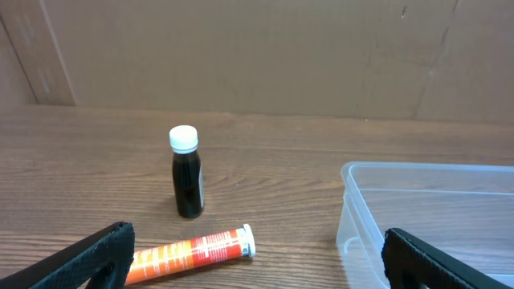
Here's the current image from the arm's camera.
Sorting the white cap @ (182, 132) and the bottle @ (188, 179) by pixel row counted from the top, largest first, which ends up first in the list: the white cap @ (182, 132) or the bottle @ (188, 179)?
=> the bottle
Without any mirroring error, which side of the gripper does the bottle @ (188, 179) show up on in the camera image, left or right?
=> left
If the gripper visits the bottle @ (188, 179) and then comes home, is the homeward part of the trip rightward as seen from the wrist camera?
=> yes
